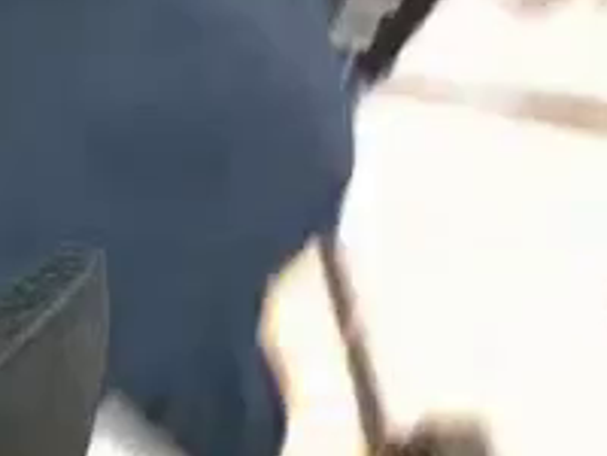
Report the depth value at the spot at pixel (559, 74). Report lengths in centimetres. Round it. Approx. 241 centimetres.
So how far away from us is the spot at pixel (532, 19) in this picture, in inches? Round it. Approx. 98 inches.
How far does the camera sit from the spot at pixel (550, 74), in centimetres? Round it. Approx. 238 centimetres.
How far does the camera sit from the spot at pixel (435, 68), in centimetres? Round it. Approx. 217 centimetres.
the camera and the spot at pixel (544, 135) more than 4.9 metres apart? No.
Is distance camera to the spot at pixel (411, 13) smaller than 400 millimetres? No.
